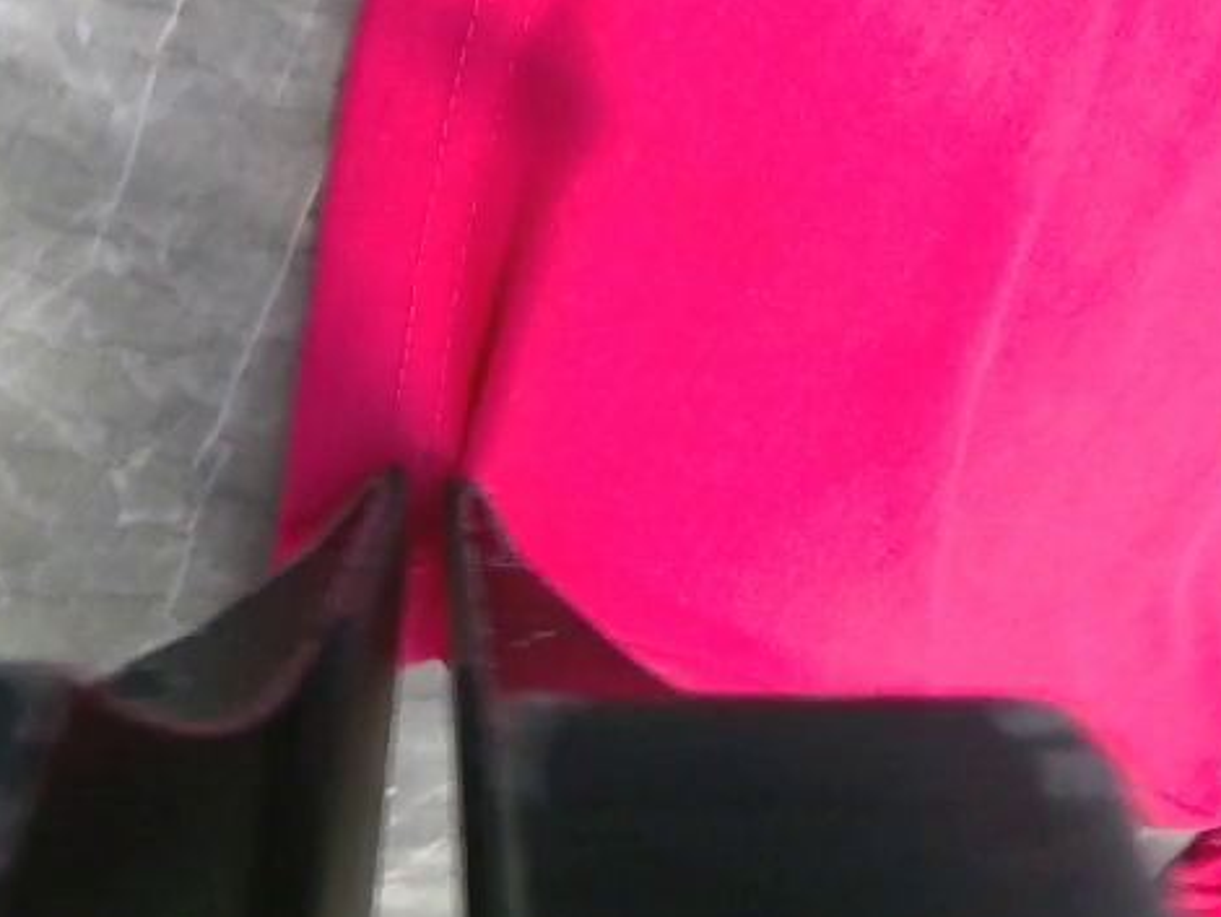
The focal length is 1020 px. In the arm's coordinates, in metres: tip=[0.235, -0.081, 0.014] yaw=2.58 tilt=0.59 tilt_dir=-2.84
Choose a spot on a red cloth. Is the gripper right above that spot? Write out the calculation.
Red cloth: pixel (817, 180)
Where the gripper would land: (409, 476)
Gap right in the image ~ 0.067 m
Gap up in the image ~ 0.040 m
Image right, in the arm's axes = (cos(yaw), sin(yaw)) = (cos(2.58), sin(2.58)) = (-0.846, 0.533)
Image up, in the arm's axes = (-sin(yaw), cos(yaw)) = (-0.533, -0.846)
Move = gap right * image right + gap up * image up = 0.067 * (-0.846, 0.533) + 0.040 * (-0.533, -0.846) = (-0.078, 0.002) m
Target = tip + move = (0.235, -0.081) + (-0.078, 0.002) = (0.157, -0.079) m
Distance to move = sqrt((-0.078)**2 + 0.002**2) = 0.078 m
Lined up (within 0.02 m)? 0.078 >= 0.02, so no
